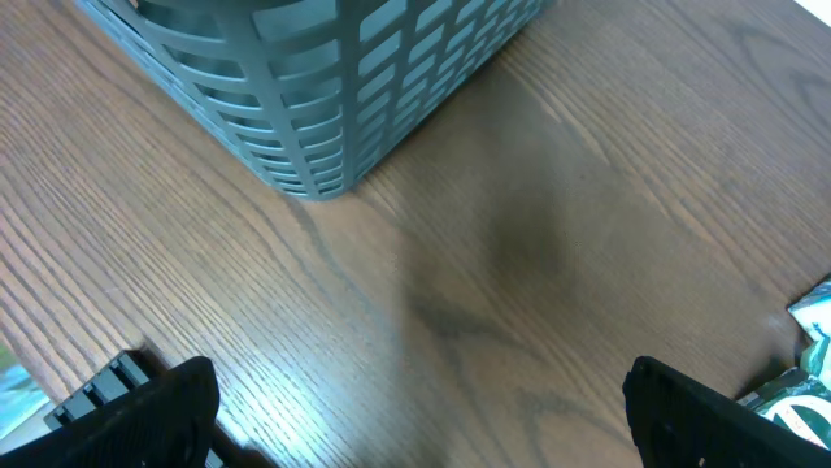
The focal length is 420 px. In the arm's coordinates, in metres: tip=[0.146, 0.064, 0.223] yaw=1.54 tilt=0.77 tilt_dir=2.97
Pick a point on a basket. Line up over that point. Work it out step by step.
Basket: at (307, 78)
Where the gripper would land: (375, 372)
Offset right in the image ≈ -0.038 m
Offset up in the image ≈ 0.106 m
Image right, in the arm's axes = (cos(yaw), sin(yaw)) = (cos(1.54), sin(1.54)) = (0.031, 1.000)
Image up, in the arm's axes = (-sin(yaw), cos(yaw)) = (-1.000, 0.031)
Move = offset right × image right + offset up × image up = -0.038 × (0.031, 1.000) + 0.106 × (-1.000, 0.031) = (-0.107, -0.035) m
Goal = tip + move = (0.146, 0.064) + (-0.107, -0.035) = (0.039, 0.029) m
Length of the move = √((-0.107)² + (-0.035)²) = 0.113 m
Already lined up (within 0.02 m)? 0.113 ≥ 0.02, so no
